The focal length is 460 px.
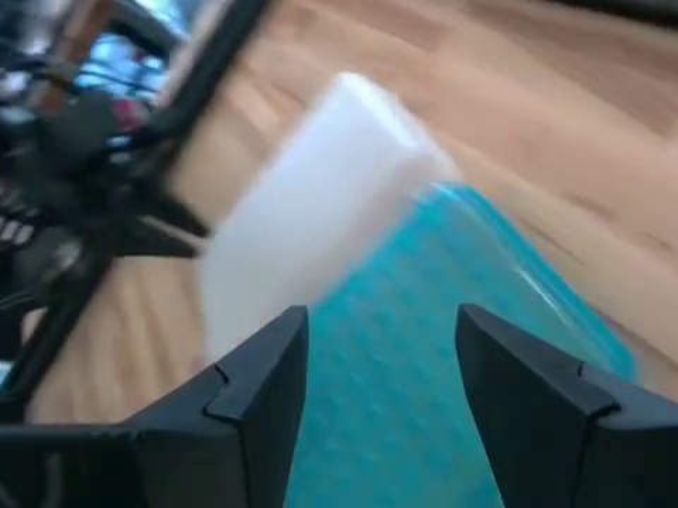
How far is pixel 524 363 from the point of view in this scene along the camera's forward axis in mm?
75

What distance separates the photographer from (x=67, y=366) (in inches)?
23.75

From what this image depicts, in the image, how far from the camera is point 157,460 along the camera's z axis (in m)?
0.04

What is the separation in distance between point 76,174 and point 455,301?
28.9 centimetres

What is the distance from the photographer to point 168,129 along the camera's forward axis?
1.336 ft

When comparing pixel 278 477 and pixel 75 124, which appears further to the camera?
pixel 75 124

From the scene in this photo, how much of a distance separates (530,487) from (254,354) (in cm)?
5.0

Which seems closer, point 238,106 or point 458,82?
point 458,82

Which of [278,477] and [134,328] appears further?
[134,328]

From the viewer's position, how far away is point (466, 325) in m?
0.10

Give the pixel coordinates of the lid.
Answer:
(464, 298)

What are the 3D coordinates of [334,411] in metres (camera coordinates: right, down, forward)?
(-0.002, 0.078, 0.228)

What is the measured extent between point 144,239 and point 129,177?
0.167ft

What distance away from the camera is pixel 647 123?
212mm

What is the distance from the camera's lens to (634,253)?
0.20 m

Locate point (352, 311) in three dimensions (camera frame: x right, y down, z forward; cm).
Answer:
(0.7, 2.9, 23.3)

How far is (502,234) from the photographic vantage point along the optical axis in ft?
0.66

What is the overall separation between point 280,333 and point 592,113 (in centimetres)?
21.9
